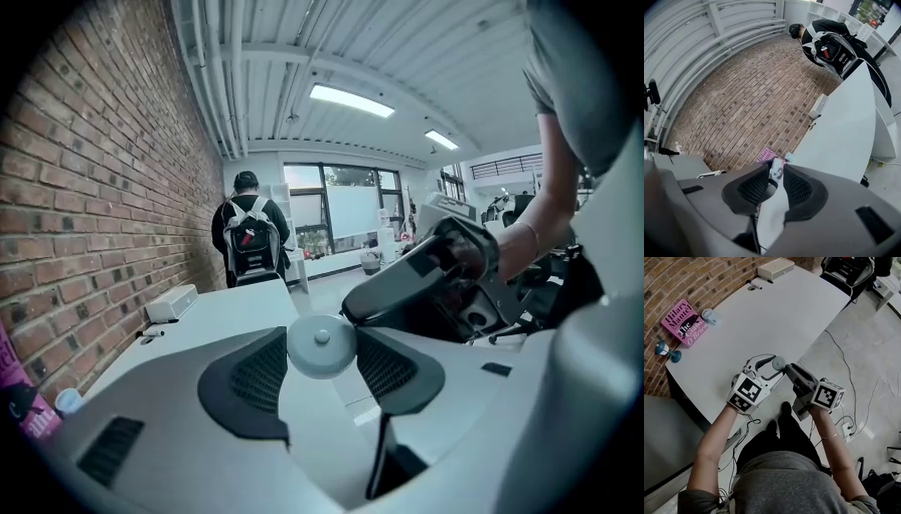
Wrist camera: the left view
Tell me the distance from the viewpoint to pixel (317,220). 337.0 cm
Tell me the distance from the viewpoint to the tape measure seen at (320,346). 10.1 cm
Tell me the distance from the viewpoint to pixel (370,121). 219.6 cm
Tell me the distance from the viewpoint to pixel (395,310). 9.7 cm
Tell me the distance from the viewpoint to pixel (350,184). 355.1 cm
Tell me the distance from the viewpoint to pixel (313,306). 204.7 cm
